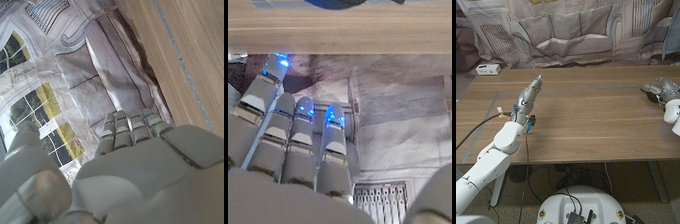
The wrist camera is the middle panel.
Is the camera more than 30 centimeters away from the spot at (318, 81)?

yes

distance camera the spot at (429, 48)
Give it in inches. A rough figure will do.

approx. 18 inches

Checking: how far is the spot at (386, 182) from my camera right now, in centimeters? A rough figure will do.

approx. 47 centimeters

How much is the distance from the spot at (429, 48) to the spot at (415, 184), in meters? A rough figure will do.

approx. 0.23 meters

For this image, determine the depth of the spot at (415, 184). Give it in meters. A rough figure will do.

approx. 0.46 meters

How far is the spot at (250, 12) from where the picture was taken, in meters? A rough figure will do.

approx. 0.32 meters

